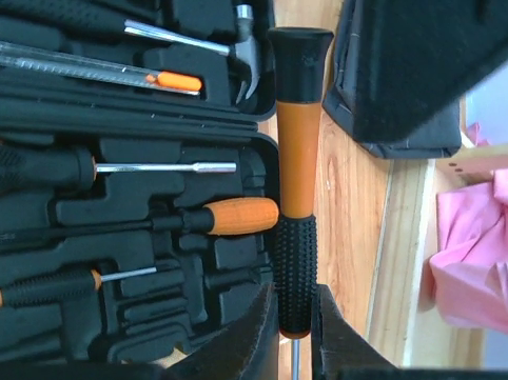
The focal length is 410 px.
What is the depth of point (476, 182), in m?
0.64
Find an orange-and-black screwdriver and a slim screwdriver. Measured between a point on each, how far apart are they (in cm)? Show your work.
Orange-and-black screwdriver: pixel (300, 47), depth ≈ 9.3 cm
Slim screwdriver: pixel (61, 286), depth ≈ 21.5 cm
Offset in the image plane ≈ 14.8 cm
Depth offset = 21.5 - 9.3 = 12.2 cm
Total distance = sqrt(offset in the image plane^2 + depth offset^2) = sqrt(14.8^2 + 12.2^2) = 19.2 cm
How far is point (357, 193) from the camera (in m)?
0.46
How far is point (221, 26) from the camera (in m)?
0.29
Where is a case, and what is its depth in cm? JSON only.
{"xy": [139, 318], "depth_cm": 25.1}
